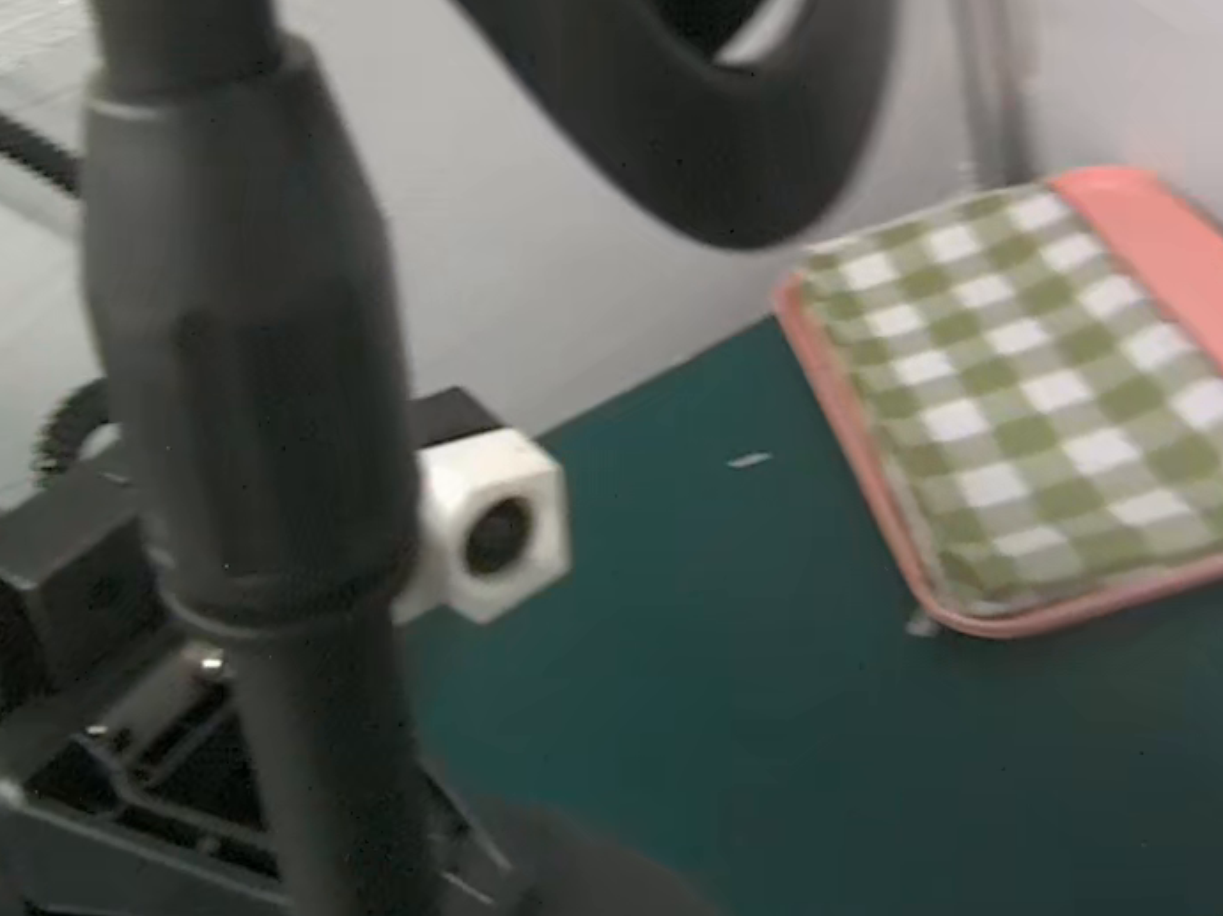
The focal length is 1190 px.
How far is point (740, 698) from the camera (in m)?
0.522
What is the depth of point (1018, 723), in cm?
46.4
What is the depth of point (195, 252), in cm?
8.9
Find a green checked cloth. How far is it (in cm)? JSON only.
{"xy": [1080, 456], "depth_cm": 54.8}
